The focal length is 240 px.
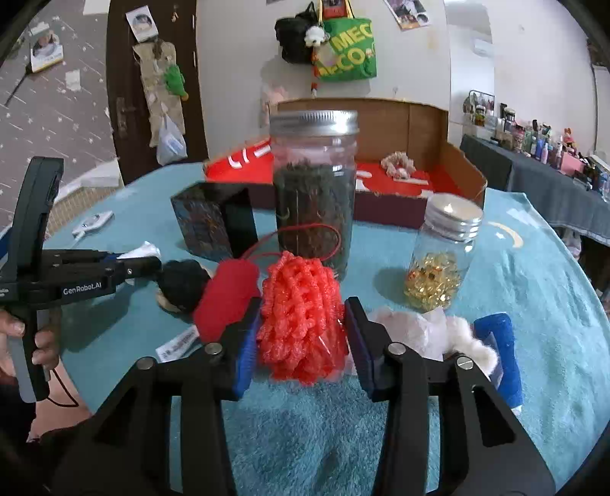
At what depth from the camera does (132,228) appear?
0.293 meters

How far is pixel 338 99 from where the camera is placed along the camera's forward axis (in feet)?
1.335

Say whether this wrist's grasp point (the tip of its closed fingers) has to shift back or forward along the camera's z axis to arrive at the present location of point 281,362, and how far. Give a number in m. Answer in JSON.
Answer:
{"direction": "back", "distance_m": 0.038}

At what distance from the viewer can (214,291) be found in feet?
0.470

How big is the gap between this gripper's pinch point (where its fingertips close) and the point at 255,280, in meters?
0.049

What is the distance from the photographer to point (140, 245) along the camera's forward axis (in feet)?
0.820

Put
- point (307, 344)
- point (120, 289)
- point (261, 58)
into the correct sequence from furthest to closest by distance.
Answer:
point (261, 58) → point (120, 289) → point (307, 344)

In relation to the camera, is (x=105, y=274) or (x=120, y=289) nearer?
(x=105, y=274)

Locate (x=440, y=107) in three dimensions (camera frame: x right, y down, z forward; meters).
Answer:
(0.777, -0.773, 1.003)

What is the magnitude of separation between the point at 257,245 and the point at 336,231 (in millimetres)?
101

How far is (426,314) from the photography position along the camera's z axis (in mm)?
132

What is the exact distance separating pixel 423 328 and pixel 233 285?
122mm

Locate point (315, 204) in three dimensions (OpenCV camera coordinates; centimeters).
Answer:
(0.8, -2.4, 14.3)

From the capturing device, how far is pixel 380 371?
67 mm

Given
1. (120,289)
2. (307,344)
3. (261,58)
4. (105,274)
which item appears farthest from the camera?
(261,58)

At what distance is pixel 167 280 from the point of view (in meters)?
0.144

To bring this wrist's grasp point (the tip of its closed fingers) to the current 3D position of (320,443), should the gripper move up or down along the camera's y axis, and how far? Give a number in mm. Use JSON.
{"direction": "down", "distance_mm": 63}

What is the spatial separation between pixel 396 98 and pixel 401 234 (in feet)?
4.082

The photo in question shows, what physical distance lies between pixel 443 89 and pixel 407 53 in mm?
283

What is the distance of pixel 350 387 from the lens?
0.369ft

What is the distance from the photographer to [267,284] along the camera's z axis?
0.121 m

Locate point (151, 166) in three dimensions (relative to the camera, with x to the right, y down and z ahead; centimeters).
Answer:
(-97.8, -49.4, 123.8)

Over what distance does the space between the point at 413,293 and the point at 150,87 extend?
1.679 m

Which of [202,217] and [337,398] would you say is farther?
[202,217]

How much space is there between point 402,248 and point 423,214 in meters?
0.047

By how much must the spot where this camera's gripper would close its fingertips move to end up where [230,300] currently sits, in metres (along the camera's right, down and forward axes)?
(-0.046, -0.001, 0.010)

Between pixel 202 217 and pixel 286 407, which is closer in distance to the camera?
pixel 286 407
